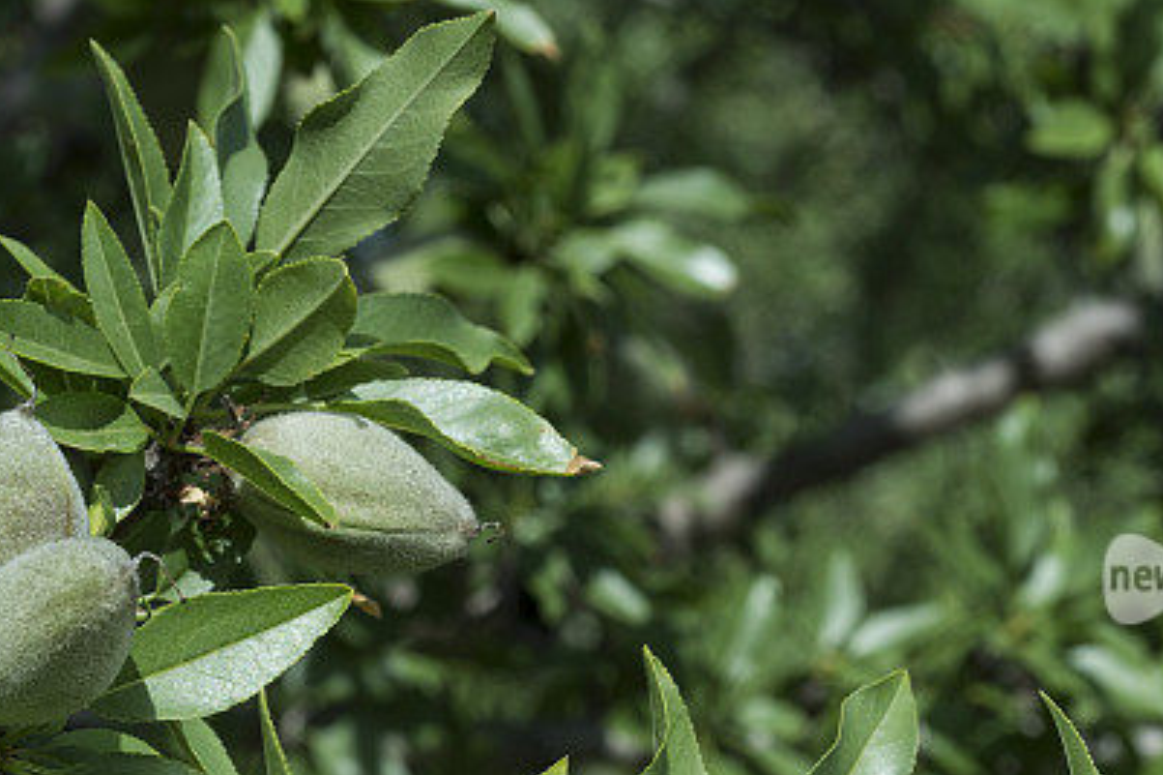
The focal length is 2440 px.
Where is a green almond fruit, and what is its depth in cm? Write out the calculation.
Position in the image: (361, 497)
Edges: (245, 439), (471, 541)
Size in pixels = √((471 - 245)² + (541 - 439)²) = 248 px
True size ≈ 3.5 cm
Depth = focal length × true size / size in pixels = 2440 × 3.5 / 248 = 34.4 cm
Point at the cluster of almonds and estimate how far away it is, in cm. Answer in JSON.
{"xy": [88, 581], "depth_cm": 30.8}
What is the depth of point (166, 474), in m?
0.35
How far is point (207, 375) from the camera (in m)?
0.34
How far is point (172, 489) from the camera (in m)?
0.35
